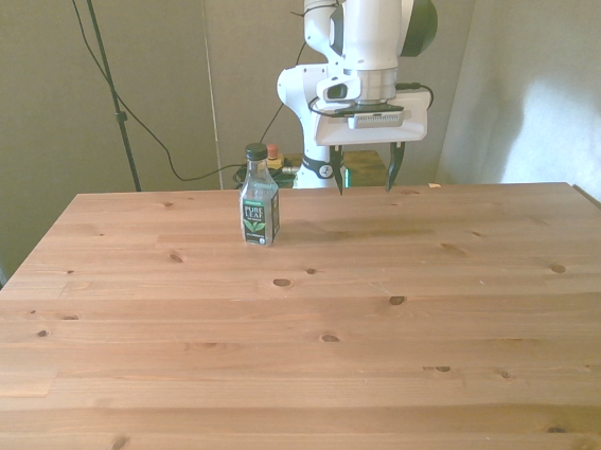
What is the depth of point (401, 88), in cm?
67.8
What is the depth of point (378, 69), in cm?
64.5
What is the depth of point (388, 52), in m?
0.625
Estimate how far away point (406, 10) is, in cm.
67.5
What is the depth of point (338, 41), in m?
0.677
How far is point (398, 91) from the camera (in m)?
0.683
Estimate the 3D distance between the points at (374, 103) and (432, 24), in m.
0.170
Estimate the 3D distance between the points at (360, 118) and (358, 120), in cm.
0.5
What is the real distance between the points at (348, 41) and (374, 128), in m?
0.146
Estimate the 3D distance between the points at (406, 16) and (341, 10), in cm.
10.8
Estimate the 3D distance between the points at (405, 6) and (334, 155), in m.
0.262
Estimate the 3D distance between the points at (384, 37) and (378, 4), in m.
0.045
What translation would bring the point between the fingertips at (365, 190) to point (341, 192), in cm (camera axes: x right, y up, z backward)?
-4.5, -0.5, 0.9
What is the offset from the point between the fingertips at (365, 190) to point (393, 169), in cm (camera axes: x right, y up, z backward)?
4.3, 3.4, 3.1
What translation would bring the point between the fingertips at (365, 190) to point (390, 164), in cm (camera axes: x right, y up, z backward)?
3.6, 4.2, 3.5
